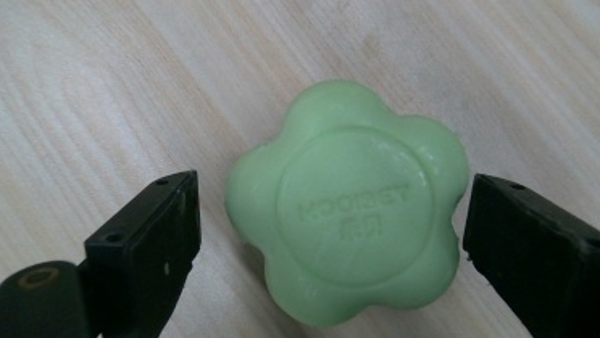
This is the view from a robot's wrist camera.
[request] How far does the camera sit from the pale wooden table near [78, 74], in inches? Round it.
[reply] About 5 inches
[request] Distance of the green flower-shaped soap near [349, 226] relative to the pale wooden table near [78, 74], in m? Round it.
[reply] About 0.11 metres
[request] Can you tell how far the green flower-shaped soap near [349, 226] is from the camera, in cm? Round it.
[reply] About 9 centimetres
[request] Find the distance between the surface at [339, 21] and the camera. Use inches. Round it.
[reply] About 5 inches
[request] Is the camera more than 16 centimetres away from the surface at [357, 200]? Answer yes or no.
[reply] No
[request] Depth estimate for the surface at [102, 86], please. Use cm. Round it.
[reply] About 12 centimetres
